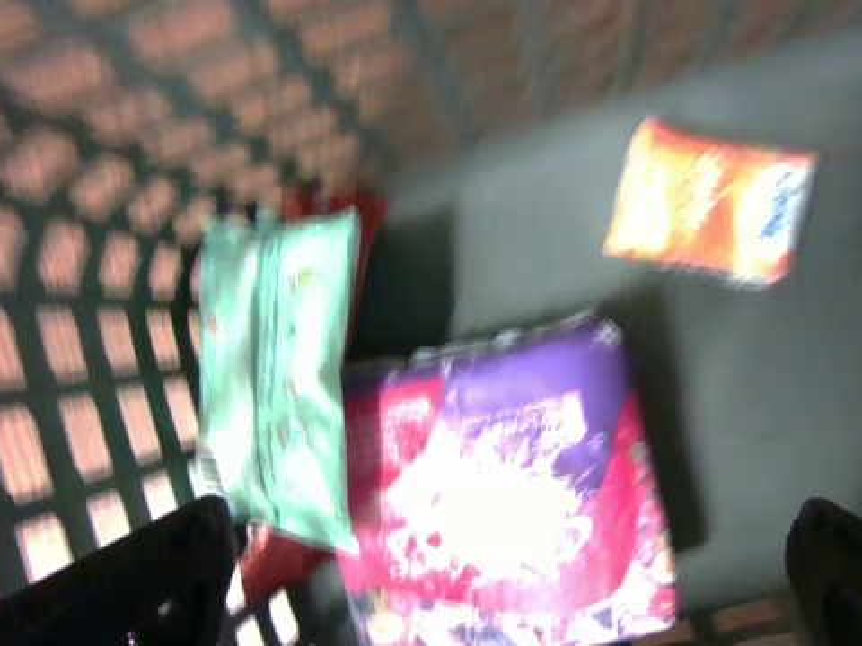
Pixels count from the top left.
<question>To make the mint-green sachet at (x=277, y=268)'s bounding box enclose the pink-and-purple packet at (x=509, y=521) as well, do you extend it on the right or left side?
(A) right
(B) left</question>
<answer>A</answer>
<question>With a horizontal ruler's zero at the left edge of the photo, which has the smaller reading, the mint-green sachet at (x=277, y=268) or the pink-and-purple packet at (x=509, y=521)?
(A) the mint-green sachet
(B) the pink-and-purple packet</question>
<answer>A</answer>
